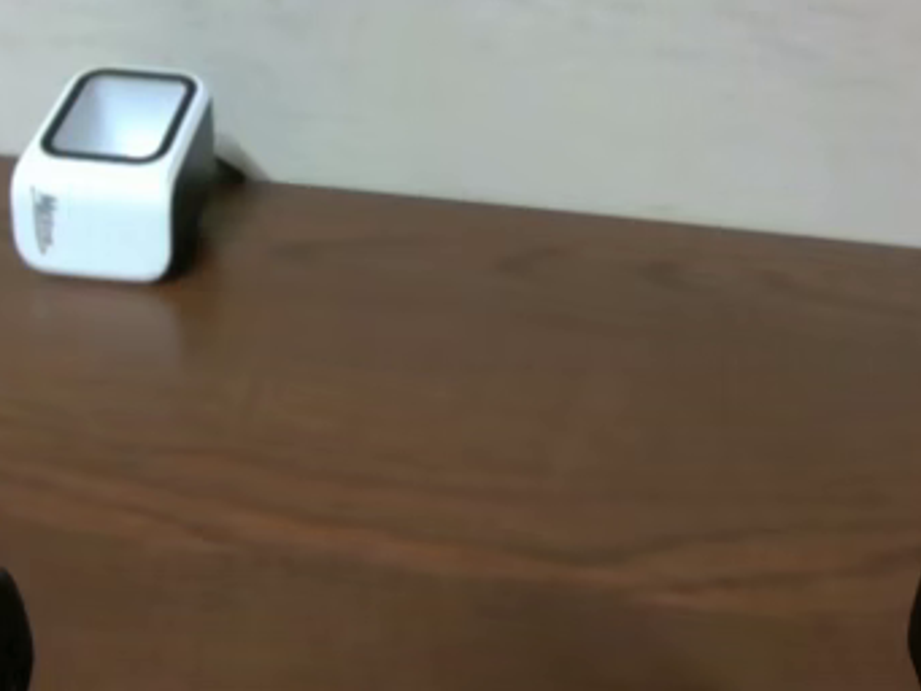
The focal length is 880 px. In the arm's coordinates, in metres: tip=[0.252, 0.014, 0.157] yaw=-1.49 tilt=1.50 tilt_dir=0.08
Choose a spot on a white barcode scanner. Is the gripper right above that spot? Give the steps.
White barcode scanner: at (117, 163)
Where the gripper would land: below the image
Gap right in the image ~ -0.176 m
Gap up in the image ~ 0.372 m
Image right, in the arm's axes = (cos(yaw), sin(yaw)) = (cos(-1.49), sin(-1.49)) = (0.081, -0.997)
Image up, in the arm's axes = (-sin(yaw), cos(yaw)) = (0.997, 0.081)
Move = gap right * image right + gap up * image up = -0.176 * (0.081, -0.997) + 0.372 * (0.997, 0.081) = (0.357, 0.206) m
Goal = tip + move = (0.252, 0.014) + (0.357, 0.206) = (0.609, 0.220) m
Length of the move = sqrt(0.357**2 + 0.206**2) = 0.412 m
Lined up (within 0.02 m)? 0.412 >= 0.02, so no
